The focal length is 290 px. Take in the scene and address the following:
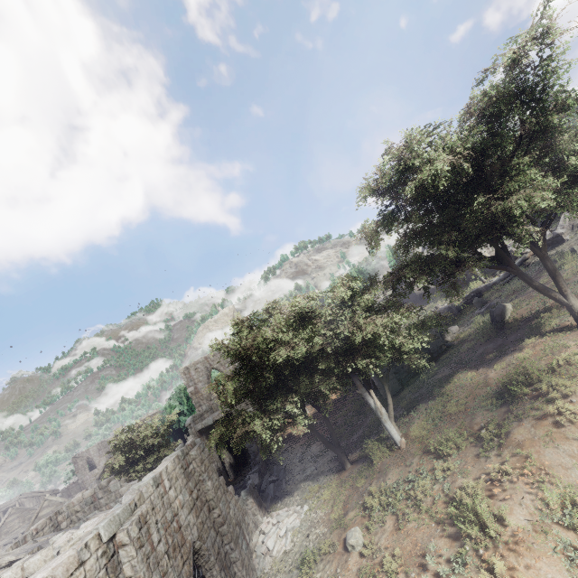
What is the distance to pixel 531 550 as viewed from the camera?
677 cm

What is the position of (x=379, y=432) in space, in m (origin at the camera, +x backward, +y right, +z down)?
(-16.91, 5.31, 8.37)

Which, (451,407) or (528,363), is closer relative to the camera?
(528,363)

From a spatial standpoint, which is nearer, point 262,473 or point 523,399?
point 523,399

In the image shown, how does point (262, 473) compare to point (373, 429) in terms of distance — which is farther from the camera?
point (262, 473)

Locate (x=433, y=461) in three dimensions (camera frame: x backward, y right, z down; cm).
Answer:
(-1124, 564, 673)

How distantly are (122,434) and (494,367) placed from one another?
98.6ft

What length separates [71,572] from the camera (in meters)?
6.14

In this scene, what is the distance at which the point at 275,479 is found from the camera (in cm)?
1995

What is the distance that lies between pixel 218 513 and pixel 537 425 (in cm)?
1265

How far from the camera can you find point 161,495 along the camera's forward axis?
32.5ft

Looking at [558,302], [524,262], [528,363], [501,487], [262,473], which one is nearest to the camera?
[501,487]

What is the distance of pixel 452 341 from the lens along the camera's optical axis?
22.4m

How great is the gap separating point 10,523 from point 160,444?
34529 millimetres

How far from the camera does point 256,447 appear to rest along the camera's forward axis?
23609 mm

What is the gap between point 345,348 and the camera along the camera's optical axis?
1371cm

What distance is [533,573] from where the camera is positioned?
639 centimetres

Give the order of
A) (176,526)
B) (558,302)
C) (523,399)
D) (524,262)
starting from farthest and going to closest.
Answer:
(524,262) > (558,302) > (523,399) > (176,526)

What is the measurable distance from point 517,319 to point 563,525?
12.4m

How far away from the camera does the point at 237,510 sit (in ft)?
48.4

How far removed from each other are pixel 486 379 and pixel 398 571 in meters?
9.43

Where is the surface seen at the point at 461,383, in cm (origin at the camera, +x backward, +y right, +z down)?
(-1491, 887, 487)

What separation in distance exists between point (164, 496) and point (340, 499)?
8127mm
